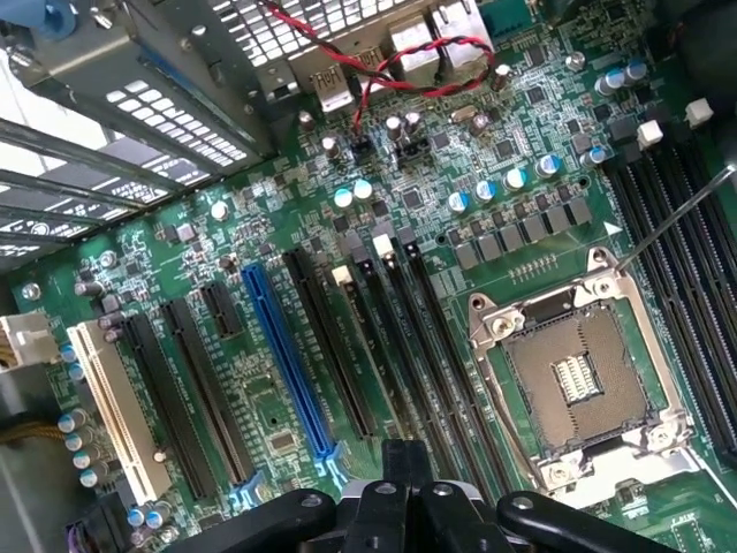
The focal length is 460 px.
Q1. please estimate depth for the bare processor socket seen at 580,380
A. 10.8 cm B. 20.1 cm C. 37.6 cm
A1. B.

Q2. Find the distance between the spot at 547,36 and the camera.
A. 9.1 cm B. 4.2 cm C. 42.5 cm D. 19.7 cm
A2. D.

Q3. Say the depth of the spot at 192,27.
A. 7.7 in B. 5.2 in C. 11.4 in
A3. B.

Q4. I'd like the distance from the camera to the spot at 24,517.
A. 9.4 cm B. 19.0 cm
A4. B.

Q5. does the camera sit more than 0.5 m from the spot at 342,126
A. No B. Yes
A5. A.

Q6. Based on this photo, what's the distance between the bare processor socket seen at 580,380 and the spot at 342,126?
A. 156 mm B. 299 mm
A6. A.

